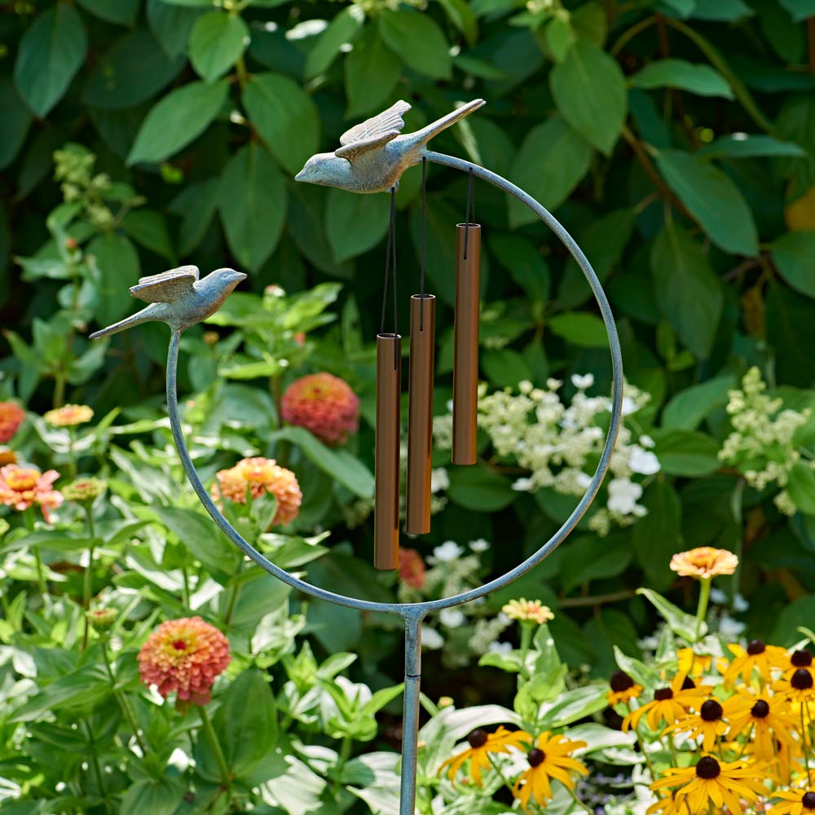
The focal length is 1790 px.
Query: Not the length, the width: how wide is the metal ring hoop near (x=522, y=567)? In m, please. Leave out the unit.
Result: 0.30
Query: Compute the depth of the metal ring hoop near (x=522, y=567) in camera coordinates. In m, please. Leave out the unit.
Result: 1.23
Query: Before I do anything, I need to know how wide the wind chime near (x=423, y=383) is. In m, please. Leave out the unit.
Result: 0.07
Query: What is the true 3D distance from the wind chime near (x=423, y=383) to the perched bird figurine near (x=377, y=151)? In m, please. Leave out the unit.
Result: 0.16
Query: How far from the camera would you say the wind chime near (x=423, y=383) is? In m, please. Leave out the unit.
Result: 1.23
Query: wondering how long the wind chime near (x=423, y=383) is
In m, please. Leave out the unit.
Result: 0.27
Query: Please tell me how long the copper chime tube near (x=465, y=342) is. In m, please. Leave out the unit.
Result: 0.16
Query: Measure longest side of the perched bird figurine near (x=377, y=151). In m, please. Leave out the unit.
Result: 0.13
